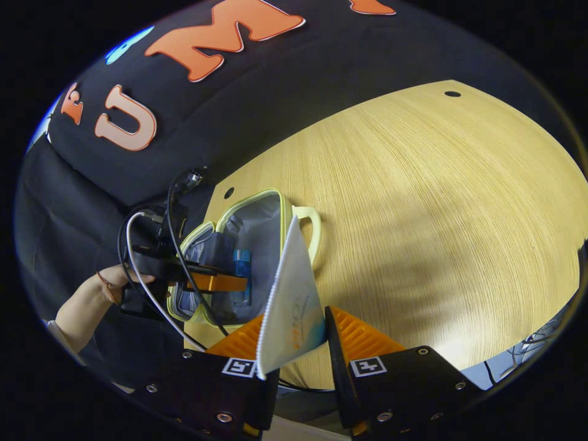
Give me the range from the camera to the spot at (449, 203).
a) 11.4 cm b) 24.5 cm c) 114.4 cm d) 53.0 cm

b)

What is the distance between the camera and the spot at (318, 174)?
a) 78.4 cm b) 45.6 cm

b)

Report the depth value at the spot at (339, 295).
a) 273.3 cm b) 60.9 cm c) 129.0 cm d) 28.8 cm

d)

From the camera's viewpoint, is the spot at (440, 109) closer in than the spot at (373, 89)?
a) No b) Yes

b)

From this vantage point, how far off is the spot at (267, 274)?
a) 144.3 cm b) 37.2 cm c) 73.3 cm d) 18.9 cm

b)

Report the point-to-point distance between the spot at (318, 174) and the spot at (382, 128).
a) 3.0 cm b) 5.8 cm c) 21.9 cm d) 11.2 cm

c)

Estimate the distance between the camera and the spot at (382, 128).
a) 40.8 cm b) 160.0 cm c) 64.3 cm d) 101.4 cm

a)

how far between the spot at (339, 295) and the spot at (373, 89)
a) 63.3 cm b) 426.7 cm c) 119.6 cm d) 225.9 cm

a)

